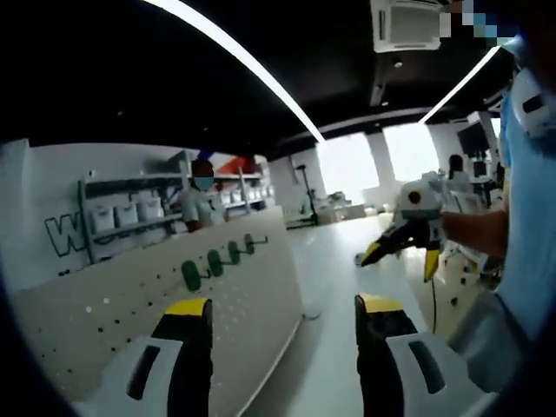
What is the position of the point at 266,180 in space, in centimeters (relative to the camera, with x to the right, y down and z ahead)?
(-41.4, -88.5, 506.0)

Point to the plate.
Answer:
(130, 321)

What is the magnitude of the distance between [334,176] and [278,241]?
5.177 m

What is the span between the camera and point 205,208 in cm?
149.4

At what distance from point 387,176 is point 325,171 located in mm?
1918

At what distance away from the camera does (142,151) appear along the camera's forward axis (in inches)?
84.87

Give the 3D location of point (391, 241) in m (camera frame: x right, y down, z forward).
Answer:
(0.170, 0.046, 0.246)

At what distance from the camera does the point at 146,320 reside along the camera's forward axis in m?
0.142

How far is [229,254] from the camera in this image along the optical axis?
0.999 ft

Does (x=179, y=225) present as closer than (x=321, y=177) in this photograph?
Yes

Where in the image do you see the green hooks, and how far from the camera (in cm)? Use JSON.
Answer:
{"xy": [214, 263], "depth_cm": 26.7}

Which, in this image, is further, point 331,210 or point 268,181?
point 268,181

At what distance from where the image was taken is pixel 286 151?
5.600m

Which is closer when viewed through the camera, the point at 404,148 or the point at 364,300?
the point at 364,300

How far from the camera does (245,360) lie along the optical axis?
0.262 m

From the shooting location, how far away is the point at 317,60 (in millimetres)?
2126

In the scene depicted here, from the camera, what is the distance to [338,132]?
16.485ft

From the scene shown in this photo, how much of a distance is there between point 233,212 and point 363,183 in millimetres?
3766

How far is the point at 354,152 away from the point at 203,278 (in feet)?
18.437
